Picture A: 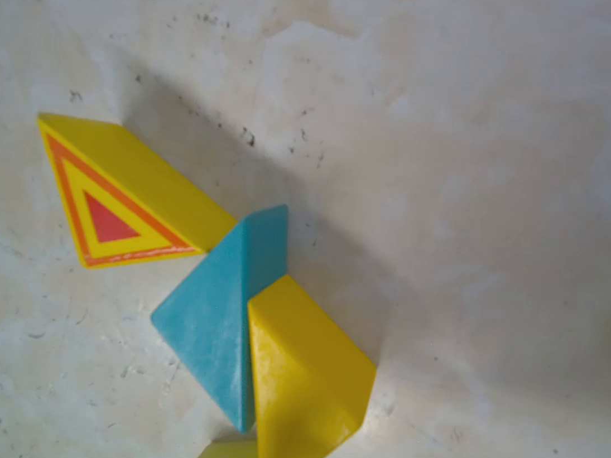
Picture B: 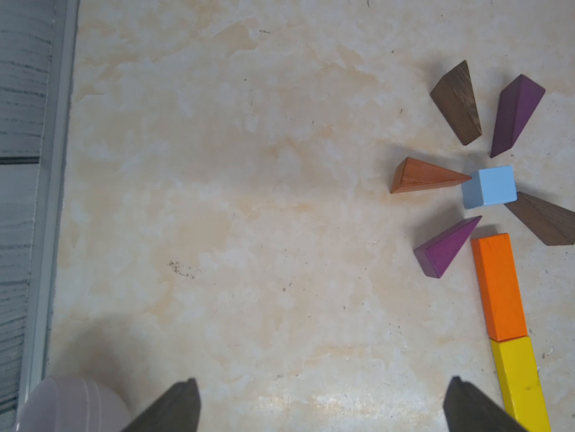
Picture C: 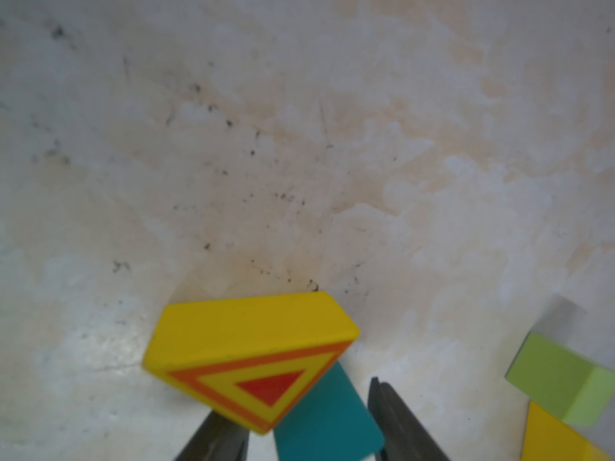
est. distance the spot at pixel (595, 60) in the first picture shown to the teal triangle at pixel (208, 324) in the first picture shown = 118 mm.
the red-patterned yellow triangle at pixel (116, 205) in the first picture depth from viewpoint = 111 mm.
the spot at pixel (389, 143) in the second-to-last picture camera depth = 262 mm.
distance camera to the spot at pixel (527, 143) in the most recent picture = 107 mm.
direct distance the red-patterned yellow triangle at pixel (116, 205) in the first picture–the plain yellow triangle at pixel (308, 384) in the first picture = 69 mm.
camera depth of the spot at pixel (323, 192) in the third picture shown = 84 mm.
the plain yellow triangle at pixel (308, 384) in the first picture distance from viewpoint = 95 mm.
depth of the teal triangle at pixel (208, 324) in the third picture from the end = 103 mm.
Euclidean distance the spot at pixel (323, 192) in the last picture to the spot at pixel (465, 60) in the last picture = 63 mm.
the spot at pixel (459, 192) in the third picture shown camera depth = 101 mm.
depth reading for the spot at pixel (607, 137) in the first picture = 90 mm.
